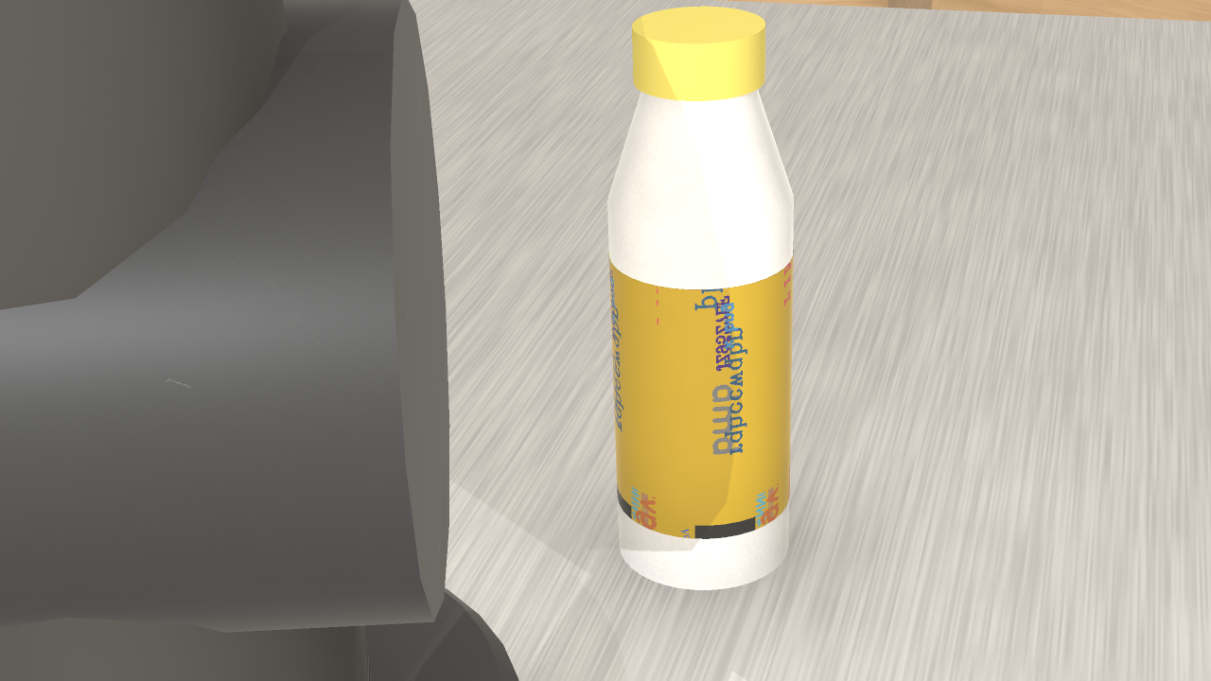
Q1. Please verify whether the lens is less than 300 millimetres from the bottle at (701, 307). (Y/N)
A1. N

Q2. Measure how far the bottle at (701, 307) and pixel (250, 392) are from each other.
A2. 167 millimetres

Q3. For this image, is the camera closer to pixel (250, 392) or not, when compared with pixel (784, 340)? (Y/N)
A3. Y

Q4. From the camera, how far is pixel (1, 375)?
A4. 255 millimetres

